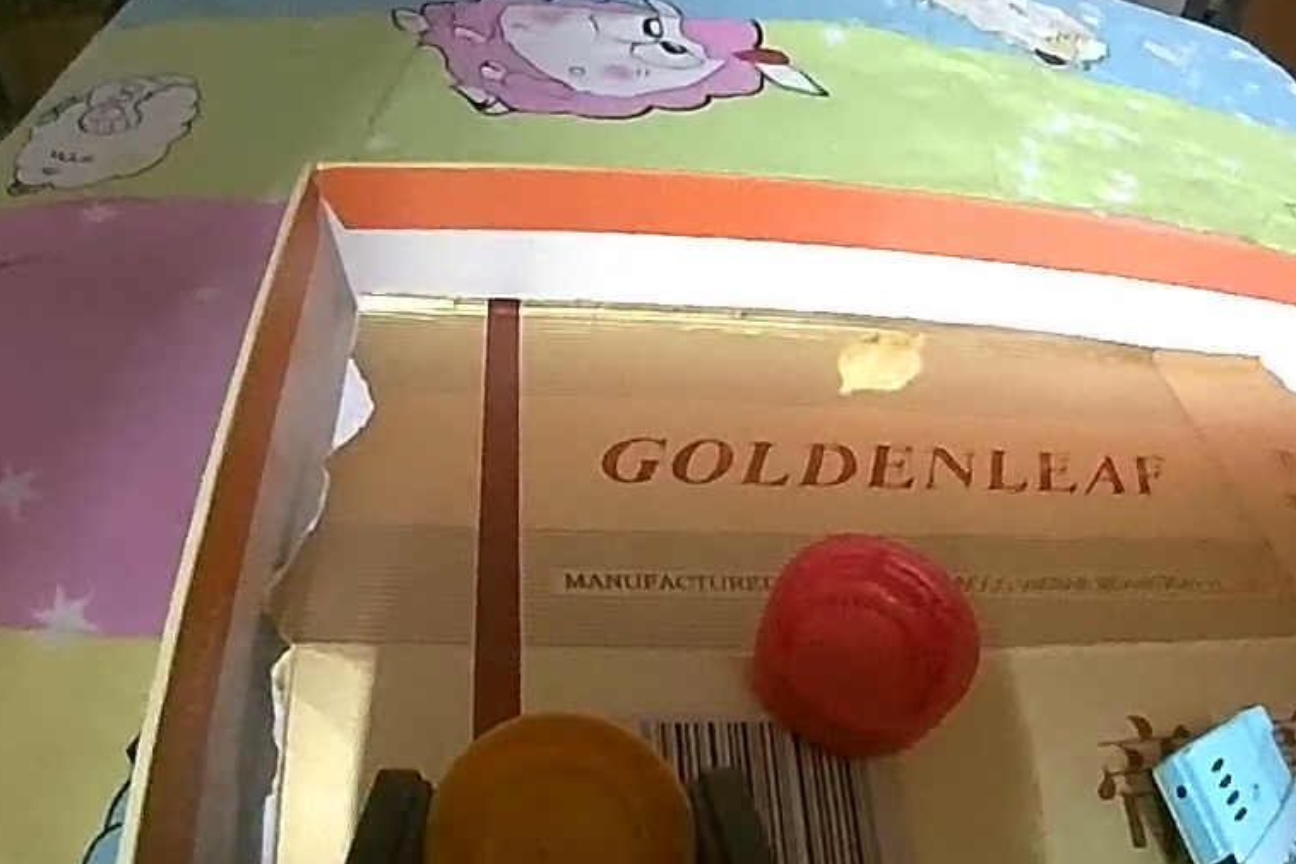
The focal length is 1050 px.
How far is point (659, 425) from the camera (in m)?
0.18
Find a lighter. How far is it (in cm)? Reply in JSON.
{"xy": [1255, 832], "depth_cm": 11.7}
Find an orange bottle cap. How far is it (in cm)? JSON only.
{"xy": [562, 849], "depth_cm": 10.8}
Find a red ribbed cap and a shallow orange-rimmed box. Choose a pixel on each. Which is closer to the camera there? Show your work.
Red ribbed cap: pixel (865, 644), depth ~ 13.5 cm
Shallow orange-rimmed box: pixel (921, 219), depth ~ 19.2 cm
Comparison: 13.5 < 19.2
Closer: red ribbed cap
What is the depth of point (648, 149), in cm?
26.1
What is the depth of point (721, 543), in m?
0.17
